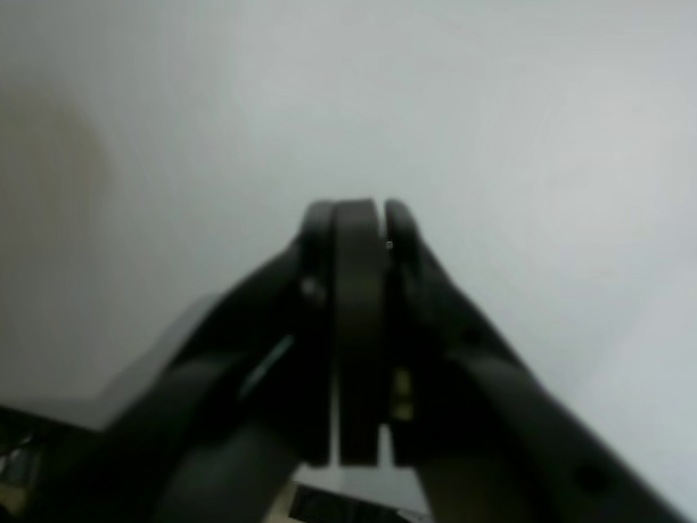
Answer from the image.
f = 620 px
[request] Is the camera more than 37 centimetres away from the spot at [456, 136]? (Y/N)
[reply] N
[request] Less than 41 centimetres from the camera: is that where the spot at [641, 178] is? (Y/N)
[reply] Y
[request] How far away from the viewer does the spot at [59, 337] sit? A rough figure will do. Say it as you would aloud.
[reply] Nineteen centimetres
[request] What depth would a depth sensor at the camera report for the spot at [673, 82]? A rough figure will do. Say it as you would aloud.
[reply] Eighteen centimetres
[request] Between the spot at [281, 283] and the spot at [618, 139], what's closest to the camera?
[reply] The spot at [281, 283]
